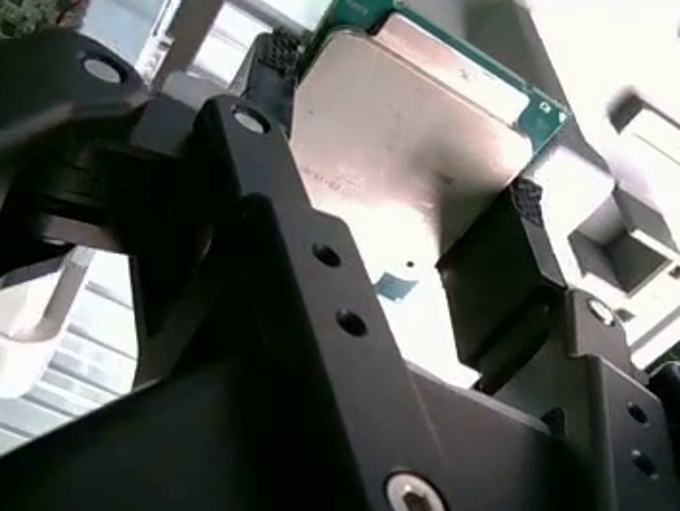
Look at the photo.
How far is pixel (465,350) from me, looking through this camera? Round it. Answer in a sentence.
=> It's roughly 15cm from the lens.
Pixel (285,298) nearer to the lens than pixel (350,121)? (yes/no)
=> Yes.
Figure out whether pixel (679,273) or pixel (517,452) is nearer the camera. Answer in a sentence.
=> I'd say pixel (517,452).
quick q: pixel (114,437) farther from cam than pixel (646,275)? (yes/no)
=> No.
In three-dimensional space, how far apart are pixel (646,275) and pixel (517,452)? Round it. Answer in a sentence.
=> My estimate is 32cm.
